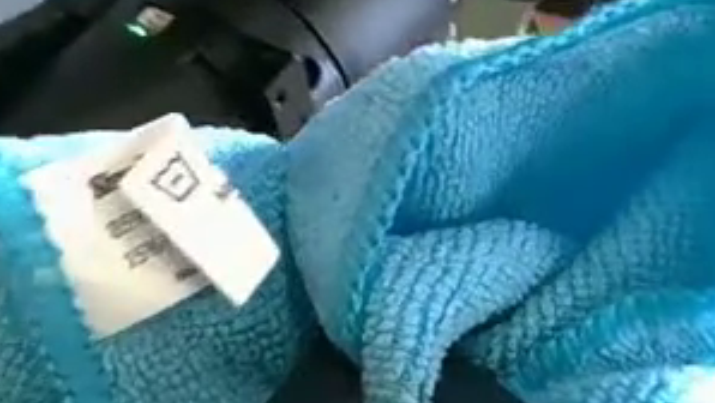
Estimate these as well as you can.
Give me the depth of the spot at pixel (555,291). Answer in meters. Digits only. 0.093
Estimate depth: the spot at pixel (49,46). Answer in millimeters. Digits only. 149
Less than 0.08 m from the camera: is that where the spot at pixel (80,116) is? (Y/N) N
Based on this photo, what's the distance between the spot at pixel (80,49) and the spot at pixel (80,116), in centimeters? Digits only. 1.7
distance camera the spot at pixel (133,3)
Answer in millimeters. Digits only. 150
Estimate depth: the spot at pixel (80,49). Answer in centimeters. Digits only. 14.4
